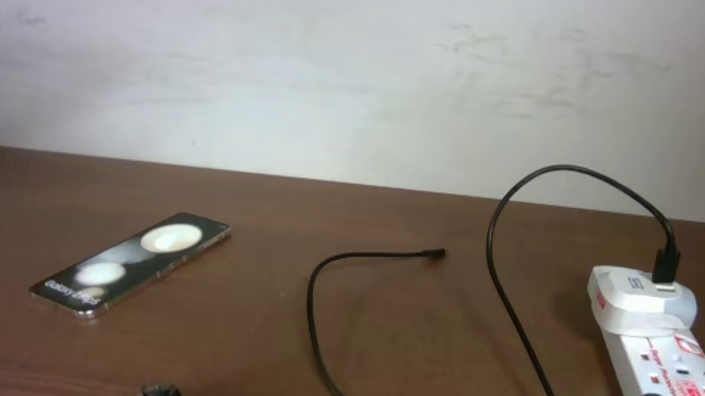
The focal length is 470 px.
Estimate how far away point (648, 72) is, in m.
0.535
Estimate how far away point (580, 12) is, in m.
0.513
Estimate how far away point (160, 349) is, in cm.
34.2
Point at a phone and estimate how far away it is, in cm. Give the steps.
Position in the image: (92, 284)
Endpoints: (57, 303), (219, 222)
Apparent size = √((219 − 57)² + (303 − 222)²) = 181 px
True size ≈ 16.4 cm
Depth = focal length × true size / apparent size = 470 × 16.4 / 181 = 42.6 cm
